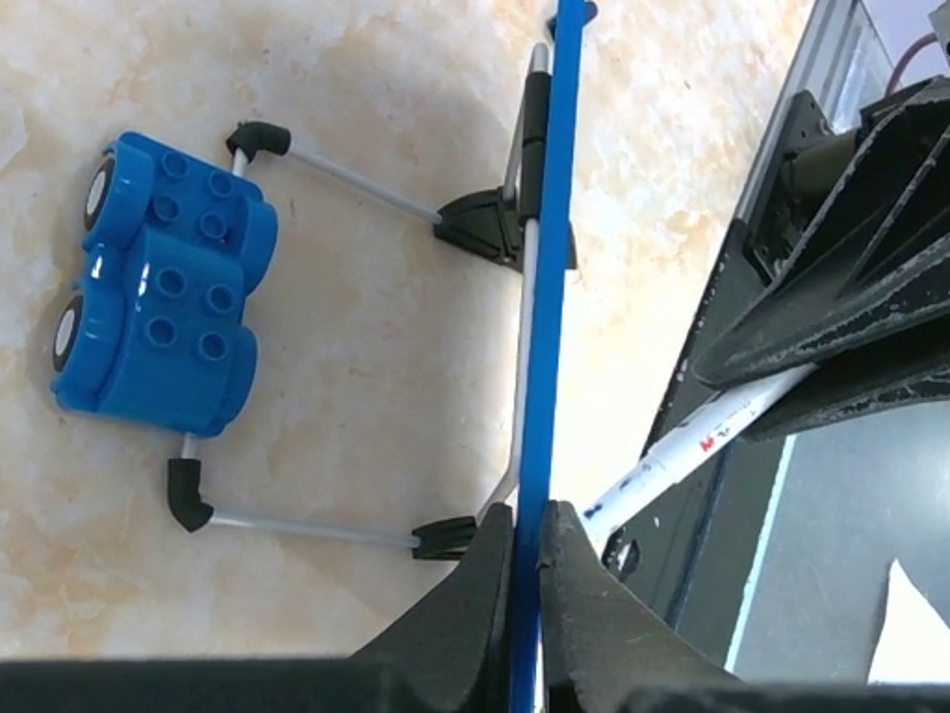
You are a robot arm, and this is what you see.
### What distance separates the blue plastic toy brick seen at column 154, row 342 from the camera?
Around 23.7cm.

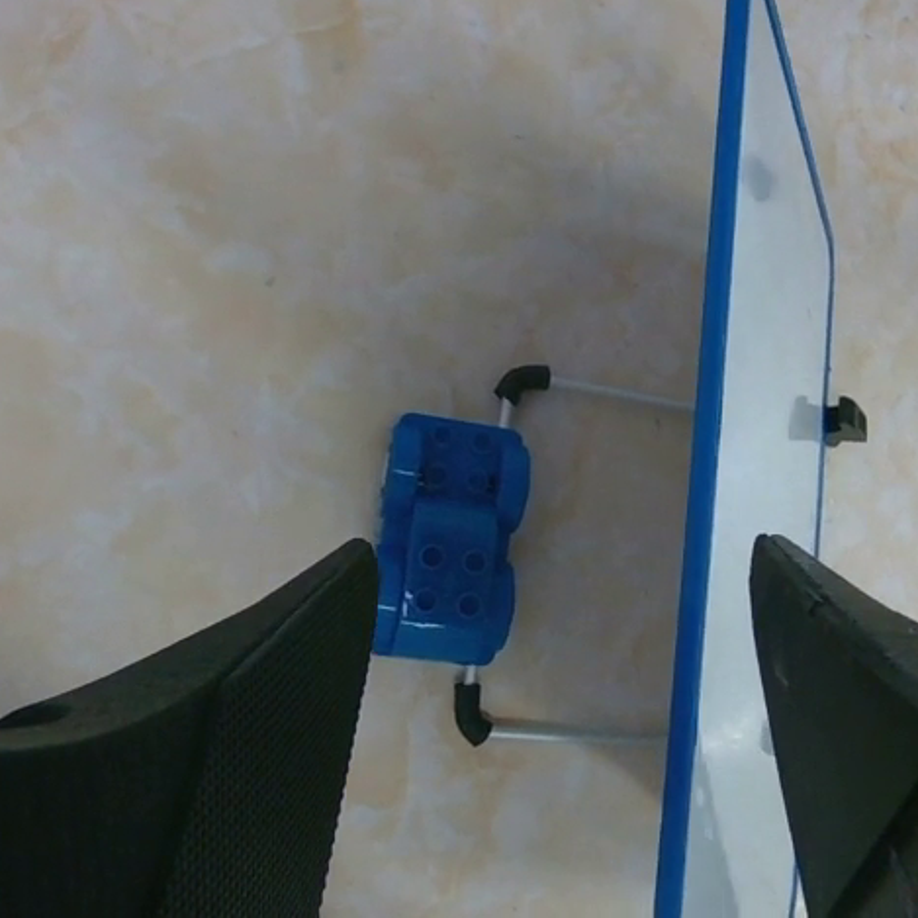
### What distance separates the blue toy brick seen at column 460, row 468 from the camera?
Around 32.8cm.

